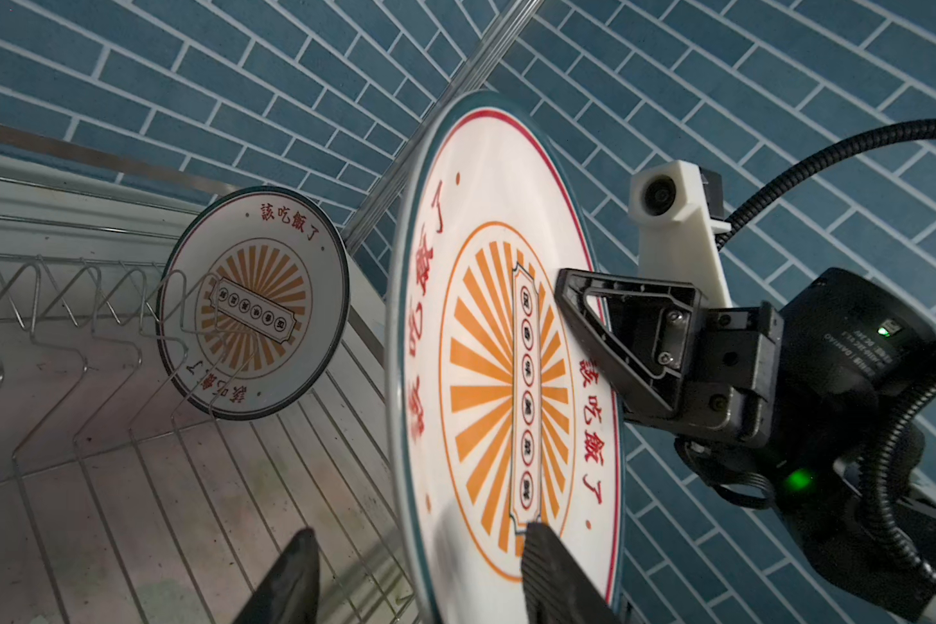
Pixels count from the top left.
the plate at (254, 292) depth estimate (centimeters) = 36.0
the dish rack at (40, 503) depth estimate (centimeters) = 25.5
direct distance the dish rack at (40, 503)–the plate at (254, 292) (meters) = 0.179
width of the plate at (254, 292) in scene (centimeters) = 15.3
